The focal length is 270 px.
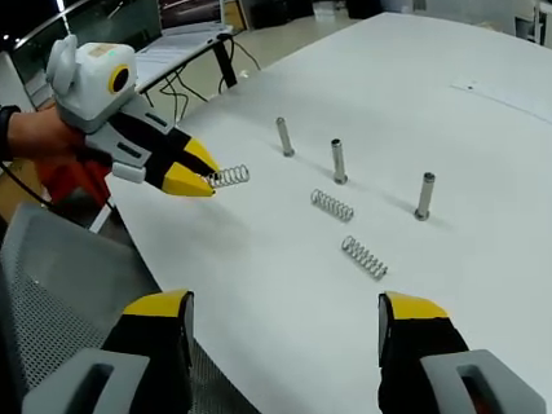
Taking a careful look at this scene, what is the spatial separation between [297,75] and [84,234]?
52.8 centimetres

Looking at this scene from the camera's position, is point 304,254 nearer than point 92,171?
Yes

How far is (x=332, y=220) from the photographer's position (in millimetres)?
291

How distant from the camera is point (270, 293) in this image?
254mm

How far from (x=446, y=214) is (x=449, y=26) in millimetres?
860

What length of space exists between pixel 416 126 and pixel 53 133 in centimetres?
46.3

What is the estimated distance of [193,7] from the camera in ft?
1.57

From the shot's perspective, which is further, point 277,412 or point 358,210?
point 358,210

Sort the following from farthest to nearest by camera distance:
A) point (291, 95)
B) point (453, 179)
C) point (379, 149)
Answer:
point (291, 95) → point (379, 149) → point (453, 179)

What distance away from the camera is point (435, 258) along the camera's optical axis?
0.23 metres

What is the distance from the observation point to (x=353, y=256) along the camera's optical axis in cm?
25.5

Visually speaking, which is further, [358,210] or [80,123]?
[358,210]

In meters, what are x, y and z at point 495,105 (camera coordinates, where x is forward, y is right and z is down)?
(0.341, 0.388, -0.166)

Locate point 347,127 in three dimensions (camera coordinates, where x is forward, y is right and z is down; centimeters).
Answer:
(39.3, 10.8, -11.9)

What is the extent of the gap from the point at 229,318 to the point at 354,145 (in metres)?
0.27

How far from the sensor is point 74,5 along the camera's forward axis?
124.62 inches

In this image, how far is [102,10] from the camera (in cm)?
361.8

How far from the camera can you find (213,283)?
0.902 ft

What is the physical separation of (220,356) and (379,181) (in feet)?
0.84

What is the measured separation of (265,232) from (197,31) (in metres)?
0.51

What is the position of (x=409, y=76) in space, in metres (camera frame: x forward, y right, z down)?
(0.459, 0.270, -0.256)

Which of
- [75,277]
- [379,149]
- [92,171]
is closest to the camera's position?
[75,277]

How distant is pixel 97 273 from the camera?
25.7 cm
